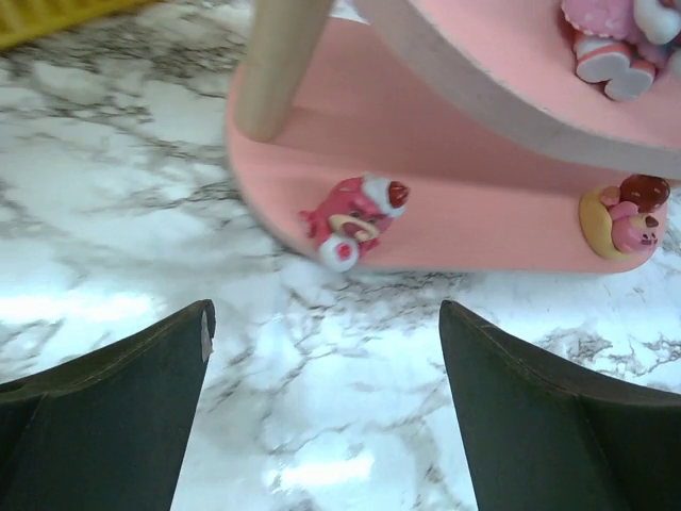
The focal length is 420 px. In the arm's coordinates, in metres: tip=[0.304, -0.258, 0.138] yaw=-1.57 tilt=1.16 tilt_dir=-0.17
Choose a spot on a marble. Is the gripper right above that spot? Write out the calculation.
Marble: at (325, 414)
Going straight down, the gripper lands at: (261, 336)
Error right in the picture ≈ 0.043 m
Error up in the picture ≈ -0.047 m
Picture right, in the arm's axes = (cos(yaw), sin(yaw)) = (cos(-1.57), sin(-1.57)) = (0.001, -1.000)
Picture up, in the arm's axes = (-sin(yaw), cos(yaw)) = (1.000, 0.001)
Move = error right × picture right + error up × picture up = 0.043 × (0.001, -1.000) + (-0.047) × (1.000, 0.001) = (-0.047, -0.043) m
New position = tip + move = (0.304, -0.258) + (-0.047, -0.043) = (0.257, -0.301) m
Distance to move = √((-0.047)² + (-0.043)²) = 0.064 m
Lined up (within 0.02 m)? 0.064 ≥ 0.02, so no
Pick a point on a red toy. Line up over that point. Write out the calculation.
Red toy: at (360, 208)
Going straight down, the gripper lands at: (261, 336)
Error right in the picture ≈ 0.030 m
Error up in the picture ≈ 0.059 m
Picture right, in the arm's axes = (cos(yaw), sin(yaw)) = (cos(-1.57), sin(-1.57)) = (0.001, -1.000)
Picture up, in the arm's axes = (-sin(yaw), cos(yaw)) = (1.000, 0.001)
Move = error right × picture right + error up × picture up = 0.030 × (0.001, -1.000) + 0.059 × (1.000, 0.001) = (0.059, -0.030) m
New position = tip + move = (0.304, -0.258) + (0.059, -0.030) = (0.363, -0.288) m
Distance to move = √(0.059² + (-0.030)²) = 0.066 m
Lined up to begin with (within 0.02 m)? 0.066 ≥ 0.02, so no
